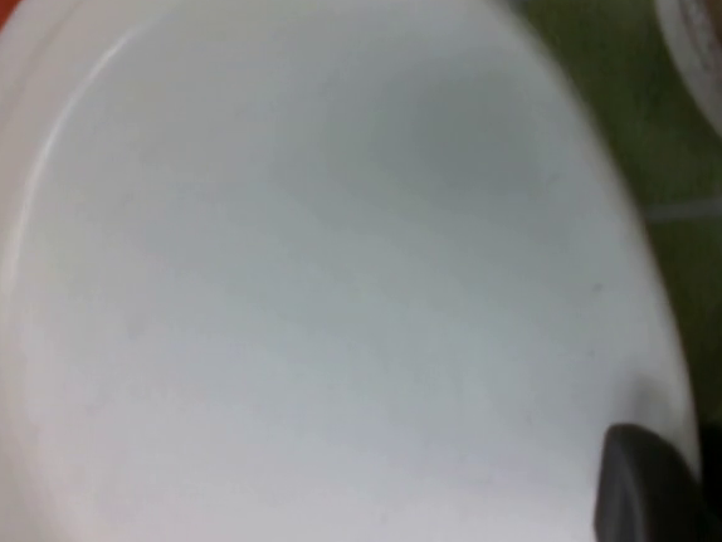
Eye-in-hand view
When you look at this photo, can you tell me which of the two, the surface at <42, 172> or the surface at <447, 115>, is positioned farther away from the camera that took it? Probably the surface at <42, 172>.
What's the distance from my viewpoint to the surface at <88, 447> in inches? Roughly 7.4 in from the viewpoint.
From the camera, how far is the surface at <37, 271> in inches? Roughly 7.5 in from the viewpoint.
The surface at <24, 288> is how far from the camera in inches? 7.6 in.
